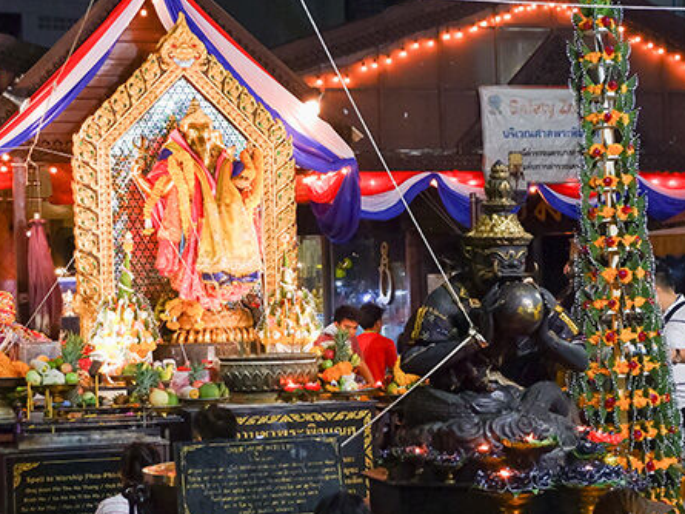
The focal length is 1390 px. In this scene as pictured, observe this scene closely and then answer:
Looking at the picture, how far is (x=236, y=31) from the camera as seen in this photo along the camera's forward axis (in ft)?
43.9

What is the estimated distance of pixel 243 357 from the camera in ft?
37.3

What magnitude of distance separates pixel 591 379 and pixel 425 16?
9941mm

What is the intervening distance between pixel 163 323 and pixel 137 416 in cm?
333

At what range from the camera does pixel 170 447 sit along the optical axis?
9161 mm

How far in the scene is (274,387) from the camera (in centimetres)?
1099

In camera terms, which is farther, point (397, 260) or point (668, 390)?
point (397, 260)

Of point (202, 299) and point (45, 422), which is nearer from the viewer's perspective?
point (45, 422)

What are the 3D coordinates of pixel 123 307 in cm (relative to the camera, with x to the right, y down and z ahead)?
(-197, 45, 1267)

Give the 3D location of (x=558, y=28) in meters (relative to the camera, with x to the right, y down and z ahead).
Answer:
(2.75, -2.92, 17.70)

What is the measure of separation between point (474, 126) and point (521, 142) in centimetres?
65

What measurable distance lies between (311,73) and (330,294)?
2805 millimetres

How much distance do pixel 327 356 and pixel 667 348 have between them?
369 cm

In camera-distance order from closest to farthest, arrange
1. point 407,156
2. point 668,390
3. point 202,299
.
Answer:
1. point 668,390
2. point 202,299
3. point 407,156

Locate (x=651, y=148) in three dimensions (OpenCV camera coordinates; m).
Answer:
(4.01, -1.41, 17.90)

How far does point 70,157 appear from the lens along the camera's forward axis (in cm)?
1442

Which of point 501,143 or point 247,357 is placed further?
point 501,143

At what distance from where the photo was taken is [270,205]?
13.4m

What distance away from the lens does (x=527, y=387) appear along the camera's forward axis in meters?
7.12

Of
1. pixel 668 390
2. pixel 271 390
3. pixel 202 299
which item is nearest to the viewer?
pixel 668 390

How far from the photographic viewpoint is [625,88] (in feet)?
27.9

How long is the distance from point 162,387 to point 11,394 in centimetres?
111

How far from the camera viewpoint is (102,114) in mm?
13046
